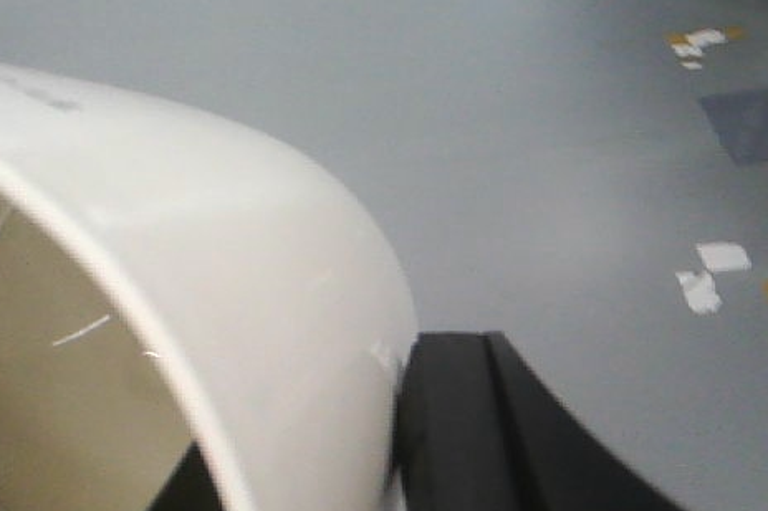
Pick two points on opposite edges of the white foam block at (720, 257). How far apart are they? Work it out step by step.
Physical span ≈ 7.0 cm
Opposite edges: (700, 257), (748, 257)
Apparent span = 748 - 700 = 48 px
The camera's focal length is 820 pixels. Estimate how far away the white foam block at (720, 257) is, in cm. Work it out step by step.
Depth = focal length · physical span / apparent span = 820 · 7.0 / 48 = 119.6 cm
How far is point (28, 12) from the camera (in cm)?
191.7
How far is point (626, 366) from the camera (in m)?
1.171
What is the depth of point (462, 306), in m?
1.267
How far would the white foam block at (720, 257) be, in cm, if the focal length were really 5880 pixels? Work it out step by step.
Depth = focal length · physical span / apparent span = 5880 · 7.0 / 48 = 857.5 cm
